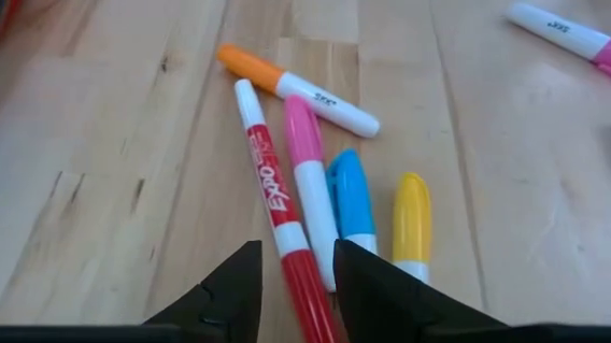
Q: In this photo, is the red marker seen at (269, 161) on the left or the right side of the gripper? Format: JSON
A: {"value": "left"}
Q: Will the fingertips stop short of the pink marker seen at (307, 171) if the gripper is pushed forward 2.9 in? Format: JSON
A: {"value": false}
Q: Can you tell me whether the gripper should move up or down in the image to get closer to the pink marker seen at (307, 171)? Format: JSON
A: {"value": "up"}
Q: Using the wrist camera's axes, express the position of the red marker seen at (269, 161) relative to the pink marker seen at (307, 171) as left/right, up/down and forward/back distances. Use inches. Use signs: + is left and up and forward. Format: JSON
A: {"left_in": 0.6, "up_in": 0.2, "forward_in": 0.1}
